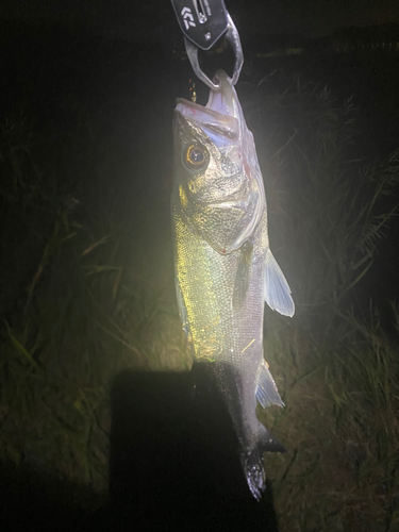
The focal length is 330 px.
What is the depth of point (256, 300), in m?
0.313
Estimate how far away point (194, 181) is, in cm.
30.2
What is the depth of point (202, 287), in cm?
30.5
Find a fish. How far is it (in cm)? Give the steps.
Location: (225, 262)
Edge pixels: (218, 70), (256, 498)
Size in pixels = sqrt((256 - 218)^2 + (498 - 70)^2) = 430 px
True size ≈ 40.0 cm
Distance from the camera = focal length * true size / size in pixels = 330 * 40.0 / 430 = 30.7 cm
